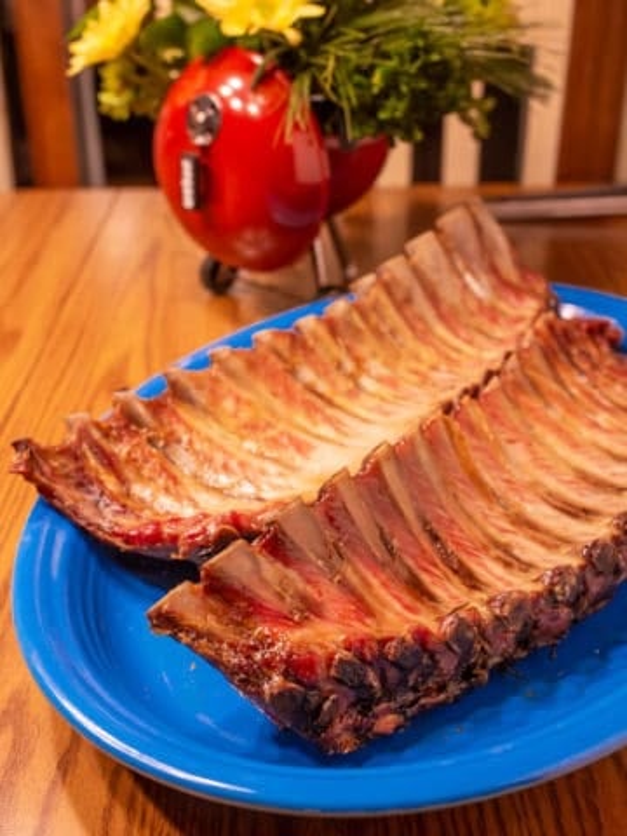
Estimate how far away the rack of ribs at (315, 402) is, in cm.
35.2
